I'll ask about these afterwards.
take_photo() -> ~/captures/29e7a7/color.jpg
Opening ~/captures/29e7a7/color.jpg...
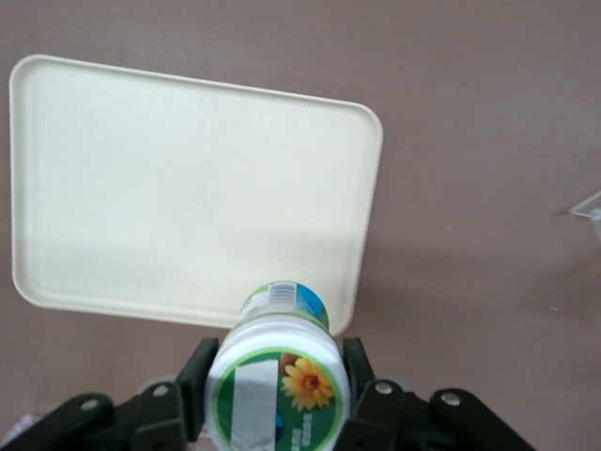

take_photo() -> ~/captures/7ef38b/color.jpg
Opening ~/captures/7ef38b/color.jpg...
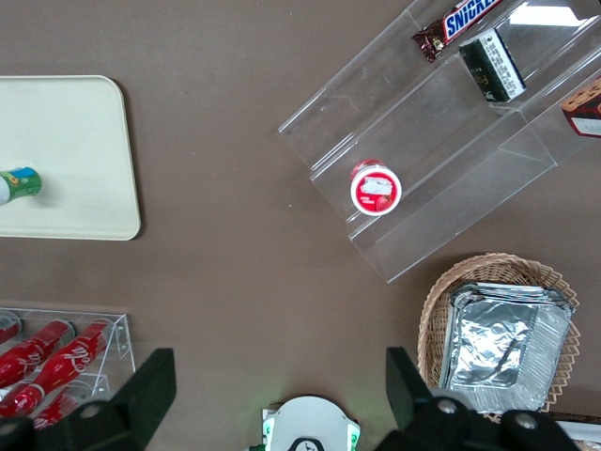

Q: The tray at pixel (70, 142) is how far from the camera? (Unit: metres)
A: Maybe 0.585 m.
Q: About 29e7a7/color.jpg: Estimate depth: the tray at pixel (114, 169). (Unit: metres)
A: It's roughly 0.390 m from the lens.
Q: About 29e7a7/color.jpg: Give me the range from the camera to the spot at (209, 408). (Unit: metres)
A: It's 0.127 m away.
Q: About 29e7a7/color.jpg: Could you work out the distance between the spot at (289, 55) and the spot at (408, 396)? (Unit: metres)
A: About 0.356 m.
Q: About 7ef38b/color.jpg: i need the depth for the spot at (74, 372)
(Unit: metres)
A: Depth: 0.568 m.
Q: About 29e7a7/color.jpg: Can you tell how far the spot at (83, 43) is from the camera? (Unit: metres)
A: About 0.366 m.
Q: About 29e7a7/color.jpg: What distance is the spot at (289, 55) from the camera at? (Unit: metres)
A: Approximately 0.376 m.
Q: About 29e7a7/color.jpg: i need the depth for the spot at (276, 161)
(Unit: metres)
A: About 0.395 m.
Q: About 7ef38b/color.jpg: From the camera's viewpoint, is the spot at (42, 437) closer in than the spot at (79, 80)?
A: Yes.
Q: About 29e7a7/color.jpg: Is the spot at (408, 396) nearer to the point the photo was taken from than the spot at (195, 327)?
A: Yes.
